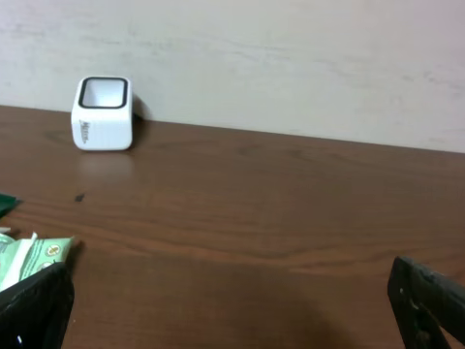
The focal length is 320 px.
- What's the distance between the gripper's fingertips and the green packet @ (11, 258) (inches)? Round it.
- 10 in
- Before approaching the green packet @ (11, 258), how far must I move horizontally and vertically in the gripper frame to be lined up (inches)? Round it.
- 7 in left / 4 in down
